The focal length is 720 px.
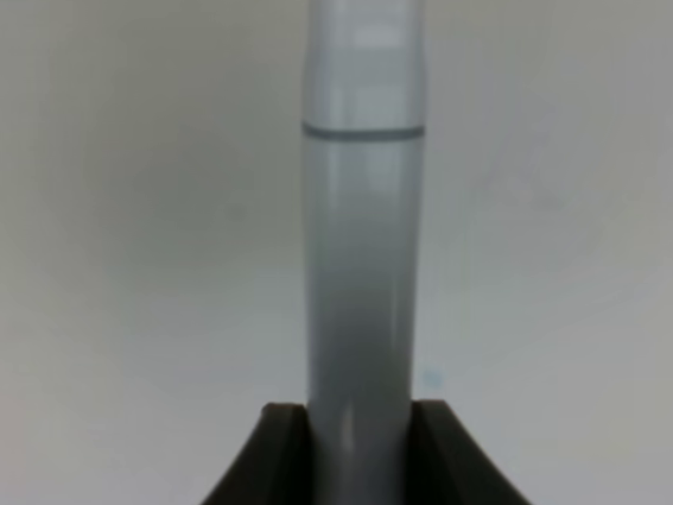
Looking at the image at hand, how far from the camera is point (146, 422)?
0.181 m

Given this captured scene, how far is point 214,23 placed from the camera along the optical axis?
0.147 metres

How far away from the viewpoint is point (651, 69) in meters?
0.164

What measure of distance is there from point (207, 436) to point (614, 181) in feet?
0.389

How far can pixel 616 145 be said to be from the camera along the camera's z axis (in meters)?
0.170

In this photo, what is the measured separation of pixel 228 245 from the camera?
6.52 inches

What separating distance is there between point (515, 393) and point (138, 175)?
112 millimetres

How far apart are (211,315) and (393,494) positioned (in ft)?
0.302

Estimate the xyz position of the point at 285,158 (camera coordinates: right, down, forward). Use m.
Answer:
(-0.011, -0.021, 0.159)

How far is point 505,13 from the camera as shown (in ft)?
0.505

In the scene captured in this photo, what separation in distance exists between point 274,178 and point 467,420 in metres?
0.085

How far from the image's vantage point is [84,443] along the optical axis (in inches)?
7.10

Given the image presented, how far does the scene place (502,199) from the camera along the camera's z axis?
171mm

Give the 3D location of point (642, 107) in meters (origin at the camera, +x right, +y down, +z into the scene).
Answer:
(0.070, -0.033, 0.167)

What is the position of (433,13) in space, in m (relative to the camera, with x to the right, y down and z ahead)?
(0.020, -0.050, 0.152)

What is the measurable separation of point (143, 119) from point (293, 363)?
6.9 centimetres

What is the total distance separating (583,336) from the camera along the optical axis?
18.9 centimetres

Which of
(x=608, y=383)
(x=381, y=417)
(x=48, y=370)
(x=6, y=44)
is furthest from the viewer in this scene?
(x=608, y=383)

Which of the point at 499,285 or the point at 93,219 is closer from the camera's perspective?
the point at 93,219

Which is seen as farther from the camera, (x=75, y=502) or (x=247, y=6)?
(x=75, y=502)

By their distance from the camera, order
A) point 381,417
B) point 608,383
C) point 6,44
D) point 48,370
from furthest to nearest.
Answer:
point 608,383, point 48,370, point 6,44, point 381,417

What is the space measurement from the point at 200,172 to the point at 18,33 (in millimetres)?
44

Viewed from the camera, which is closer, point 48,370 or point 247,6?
point 247,6
